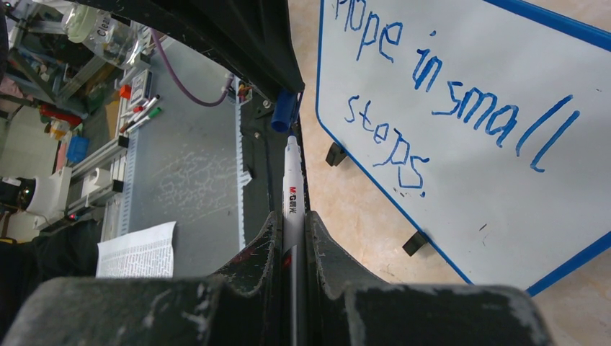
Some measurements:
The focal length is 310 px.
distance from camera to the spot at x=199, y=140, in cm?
61.2 centimetres

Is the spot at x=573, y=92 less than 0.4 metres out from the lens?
Yes

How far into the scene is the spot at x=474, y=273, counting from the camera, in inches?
10.5 inches

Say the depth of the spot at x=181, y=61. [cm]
74.5 centimetres

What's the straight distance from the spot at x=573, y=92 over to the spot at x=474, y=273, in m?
0.168 metres

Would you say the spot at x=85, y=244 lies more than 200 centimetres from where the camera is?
No

